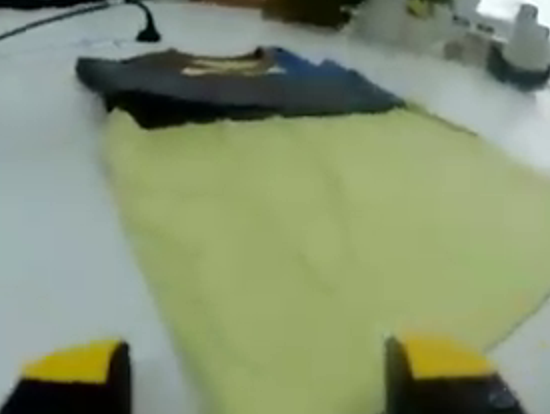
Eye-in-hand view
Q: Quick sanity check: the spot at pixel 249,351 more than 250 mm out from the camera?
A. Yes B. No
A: B.
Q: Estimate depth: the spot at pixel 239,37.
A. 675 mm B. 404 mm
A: A.
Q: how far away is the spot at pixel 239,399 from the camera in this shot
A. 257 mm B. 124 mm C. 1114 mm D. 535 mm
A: B.
